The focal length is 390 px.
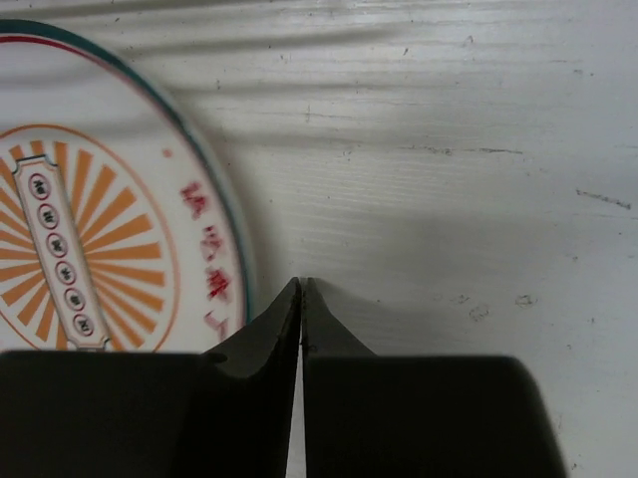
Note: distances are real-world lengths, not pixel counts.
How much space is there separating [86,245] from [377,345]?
0.128 m

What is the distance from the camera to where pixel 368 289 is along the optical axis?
0.143 meters

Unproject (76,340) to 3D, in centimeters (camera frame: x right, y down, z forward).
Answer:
(-11.5, 4.5, 18.2)

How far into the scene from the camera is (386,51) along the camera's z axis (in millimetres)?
121

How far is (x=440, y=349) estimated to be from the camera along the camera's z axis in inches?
5.60

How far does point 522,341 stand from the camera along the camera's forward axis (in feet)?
0.440

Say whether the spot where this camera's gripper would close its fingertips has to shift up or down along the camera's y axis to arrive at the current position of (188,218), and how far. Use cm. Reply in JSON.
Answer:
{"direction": "up", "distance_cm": 2.7}

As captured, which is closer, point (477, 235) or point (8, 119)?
point (477, 235)

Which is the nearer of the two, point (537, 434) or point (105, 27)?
point (537, 434)

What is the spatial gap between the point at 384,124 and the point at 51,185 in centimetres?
13.8

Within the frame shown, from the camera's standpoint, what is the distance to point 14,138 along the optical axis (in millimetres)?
160

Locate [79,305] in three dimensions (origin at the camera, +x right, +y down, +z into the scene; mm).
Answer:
(-109, 27, 175)

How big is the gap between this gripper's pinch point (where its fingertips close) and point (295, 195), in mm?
36

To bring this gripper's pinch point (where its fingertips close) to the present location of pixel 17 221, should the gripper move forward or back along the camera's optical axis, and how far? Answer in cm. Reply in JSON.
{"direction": "forward", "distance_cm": 2.2}

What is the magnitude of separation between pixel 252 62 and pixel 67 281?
0.127 m

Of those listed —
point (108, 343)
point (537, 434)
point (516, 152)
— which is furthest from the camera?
point (108, 343)

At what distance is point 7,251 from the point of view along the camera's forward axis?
17.7cm

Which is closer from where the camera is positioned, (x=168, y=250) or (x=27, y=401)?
(x=27, y=401)

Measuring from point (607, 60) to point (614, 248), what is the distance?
5.5 centimetres

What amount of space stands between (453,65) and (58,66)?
14.6 centimetres

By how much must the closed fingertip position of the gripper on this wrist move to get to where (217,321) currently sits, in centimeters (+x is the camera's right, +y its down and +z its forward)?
(-3.6, 1.5, 1.2)

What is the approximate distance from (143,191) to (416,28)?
115 millimetres

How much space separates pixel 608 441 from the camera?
13.6cm

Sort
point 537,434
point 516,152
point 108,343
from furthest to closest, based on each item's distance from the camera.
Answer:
1. point 108,343
2. point 516,152
3. point 537,434

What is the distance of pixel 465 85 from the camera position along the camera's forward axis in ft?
0.386

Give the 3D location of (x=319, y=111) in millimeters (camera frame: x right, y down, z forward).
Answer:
(0, -45, 130)

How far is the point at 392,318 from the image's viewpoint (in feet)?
0.471
